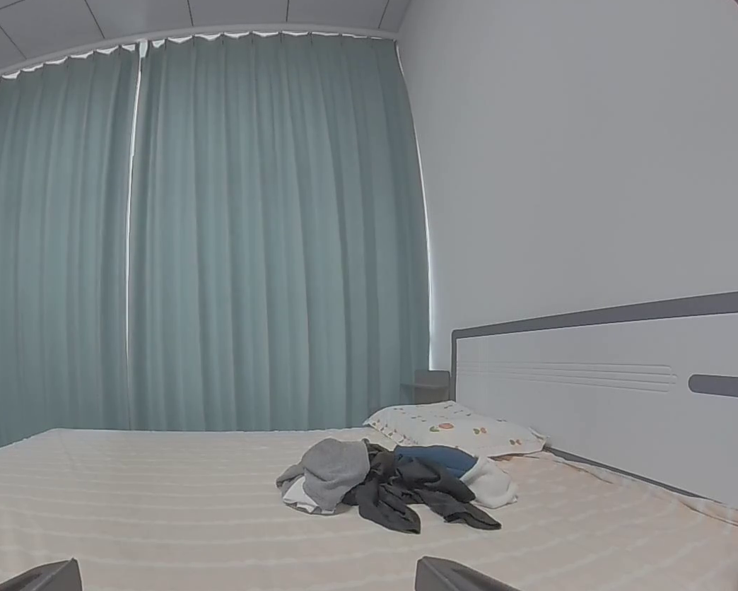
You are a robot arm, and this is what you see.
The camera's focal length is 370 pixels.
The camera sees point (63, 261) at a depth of 1.6 m.
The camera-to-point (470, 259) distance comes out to 1.8 m.
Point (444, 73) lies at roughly 2.0 m from the camera.
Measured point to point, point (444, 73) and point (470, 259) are 1.0 m apart.
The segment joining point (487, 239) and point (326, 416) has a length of 1.2 m.
